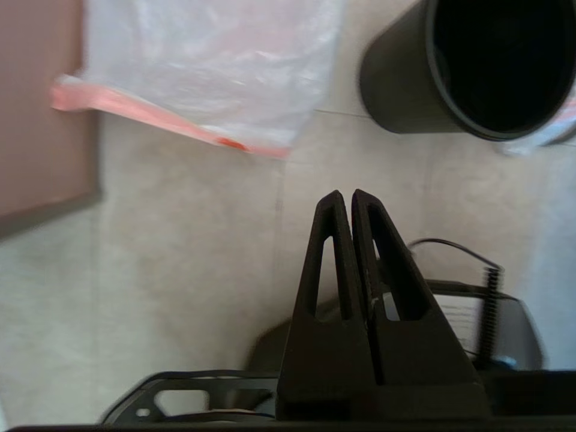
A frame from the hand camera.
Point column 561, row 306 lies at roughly 853 mm from the camera.
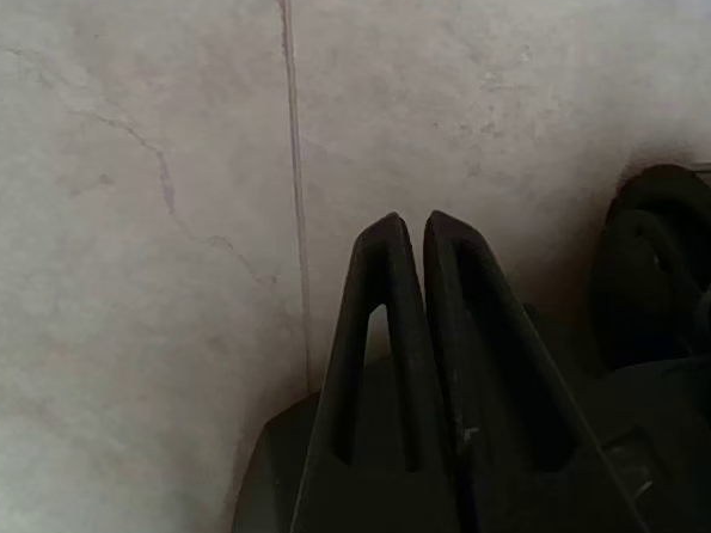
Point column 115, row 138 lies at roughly 366 mm from the camera.
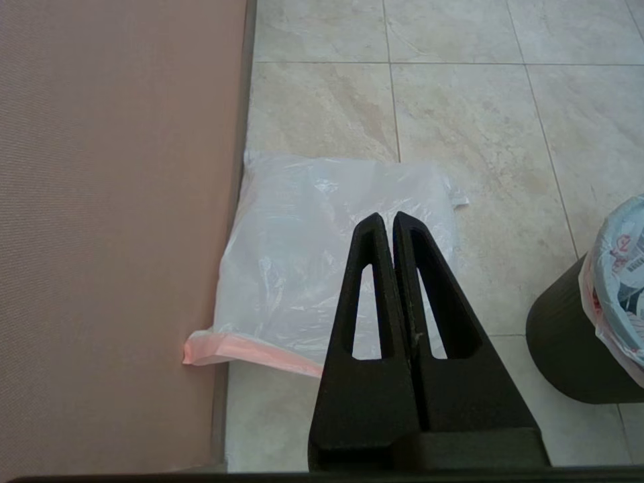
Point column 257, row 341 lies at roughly 460 mm from the camera.
